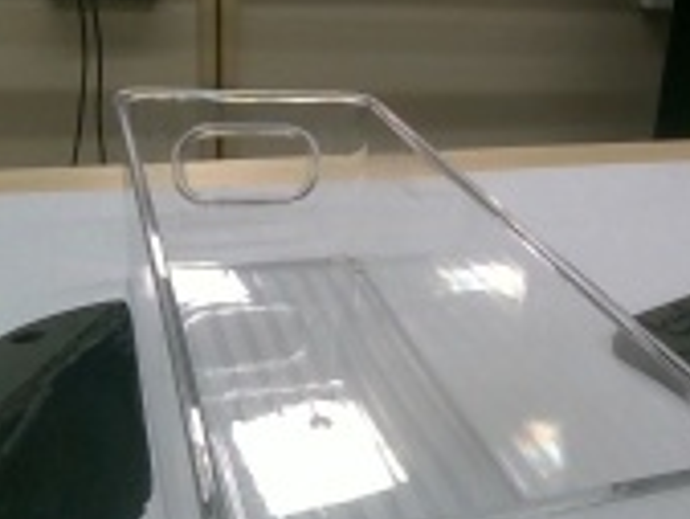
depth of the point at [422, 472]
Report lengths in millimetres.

Close to 258 millimetres.

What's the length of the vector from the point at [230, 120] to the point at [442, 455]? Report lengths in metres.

roughly 0.157 metres

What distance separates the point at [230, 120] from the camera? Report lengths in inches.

The depth is 13.7 inches.

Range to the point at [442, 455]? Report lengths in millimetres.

Estimated at 265 millimetres.

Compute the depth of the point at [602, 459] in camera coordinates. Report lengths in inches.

It's about 7.9 inches away.

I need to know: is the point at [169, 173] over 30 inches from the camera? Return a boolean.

false

